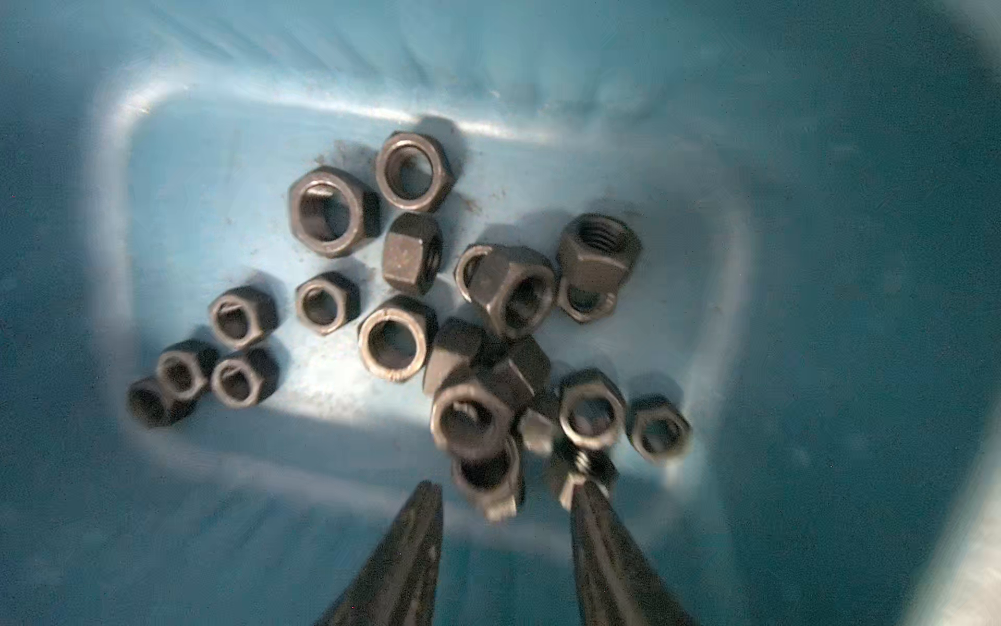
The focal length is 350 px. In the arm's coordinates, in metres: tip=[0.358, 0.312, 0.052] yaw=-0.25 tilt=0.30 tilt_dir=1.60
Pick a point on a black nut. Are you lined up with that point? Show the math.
Black nut: at (241, 311)
Going straight down, the gripper lands at: (505, 484)
Error right in the picture ≈ -0.097 m
Error up in the picture ≈ 0.042 m
Picture right, in the arm's axes = (cos(yaw), sin(yaw)) = (cos(-0.25), sin(-0.25)) = (0.969, -0.247)
Picture up, in the arm's axes = (-sin(yaw), cos(yaw)) = (0.247, 0.969)
Move = error right × picture right + error up × picture up = -0.097 × (0.969, -0.247) + 0.042 × (0.247, 0.969) = (-0.084, 0.065) m
Goal = tip + move = (0.358, 0.312) + (-0.084, 0.065) = (0.274, 0.377) m
Length of the move = √((-0.084)² + 0.065²) = 0.106 m
Lined up (within 0.02 m)? 0.106 ≥ 0.02, so no
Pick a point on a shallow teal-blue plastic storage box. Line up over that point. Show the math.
Shallow teal-blue plastic storage box: at (787, 135)
Going straight down, the gripper lands at: (505, 484)
Error right in the picture ≈ 0.064 m
Error up in the picture ≈ 0.088 m
Picture right, in the arm's axes = (cos(yaw), sin(yaw)) = (cos(-0.25), sin(-0.25)) = (0.969, -0.247)
Picture up, in the arm's axes = (-sin(yaw), cos(yaw)) = (0.247, 0.969)
Move = error right × picture right + error up × picture up = 0.064 × (0.969, -0.247) + 0.088 × (0.247, 0.969) = (0.084, 0.069) m
Goal = tip + move = (0.358, 0.312) + (0.084, 0.069) = (0.442, 0.381) m
Length of the move = √(0.084² + 0.069²) = 0.109 m
Lined up before moving (within 0.02 m)? 0.109 ≥ 0.02, so no
